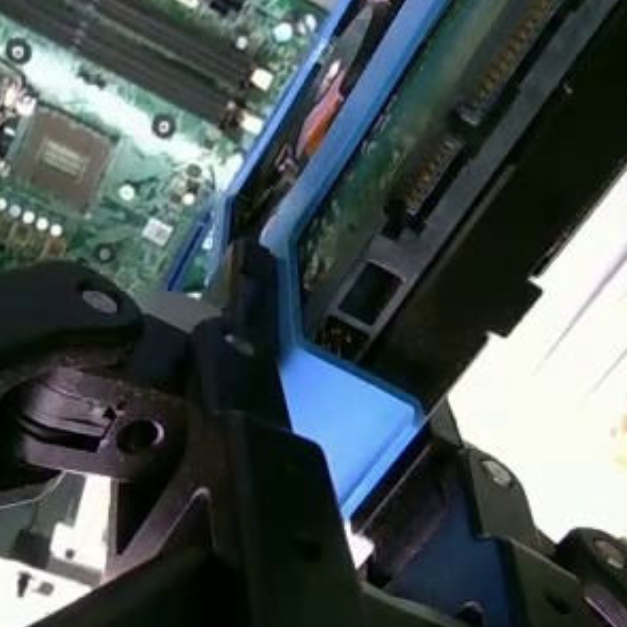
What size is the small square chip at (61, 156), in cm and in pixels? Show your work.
True size: about 4.1 cm
Edges: (24, 139), (103, 176)
Size in the image = sqrt((103 - 24)^2 + (176 - 139)^2) = 87 px
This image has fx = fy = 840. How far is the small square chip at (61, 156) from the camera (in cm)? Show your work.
Depth = focal length * true size / size in the image = 840 * 4.1 / 87 = 39.6 cm
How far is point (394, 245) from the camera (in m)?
0.128
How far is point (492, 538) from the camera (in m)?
0.110
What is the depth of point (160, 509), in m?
0.106
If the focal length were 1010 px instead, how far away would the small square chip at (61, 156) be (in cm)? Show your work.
Depth = focal length * true size / size in the image = 1010 * 4.1 / 87 = 47.6 cm
